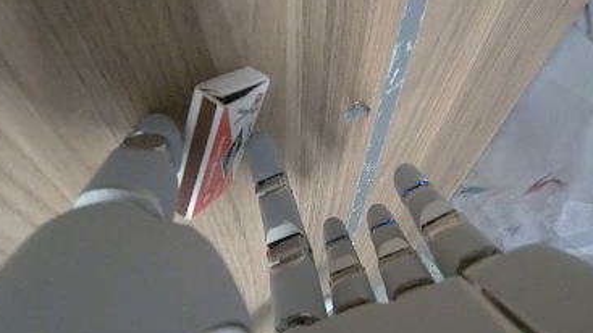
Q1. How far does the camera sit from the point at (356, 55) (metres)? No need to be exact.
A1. Roughly 0.19 m

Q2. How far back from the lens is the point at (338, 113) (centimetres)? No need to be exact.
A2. Roughly 22 cm

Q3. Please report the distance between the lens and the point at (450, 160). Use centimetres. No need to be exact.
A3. Roughly 44 cm

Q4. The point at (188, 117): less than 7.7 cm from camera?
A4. No

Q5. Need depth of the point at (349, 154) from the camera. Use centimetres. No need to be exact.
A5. Roughly 26 cm

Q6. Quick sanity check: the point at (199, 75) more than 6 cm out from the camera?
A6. Yes

